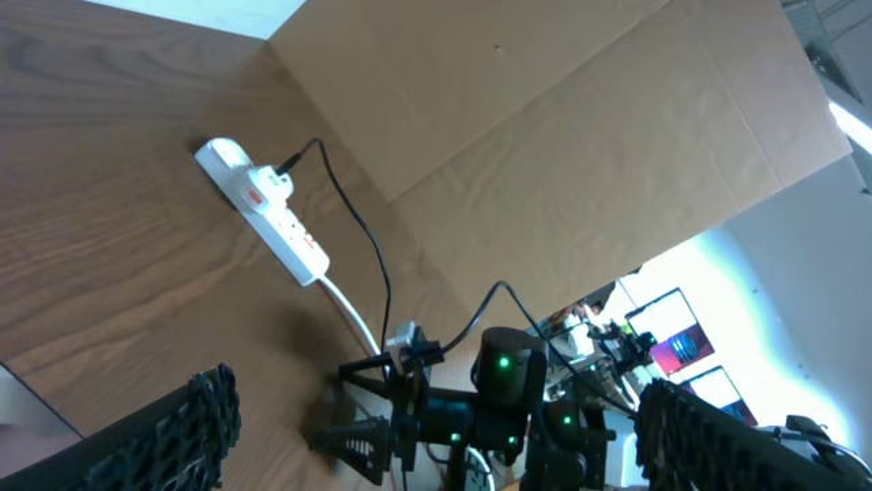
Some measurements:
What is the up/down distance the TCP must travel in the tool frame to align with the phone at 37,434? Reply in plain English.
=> Around 13.8 centimeters down, I think.
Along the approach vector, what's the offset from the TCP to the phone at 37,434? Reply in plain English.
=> 10.9 centimeters more.
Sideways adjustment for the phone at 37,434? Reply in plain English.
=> Best guess: 23.3 centimeters to the left.
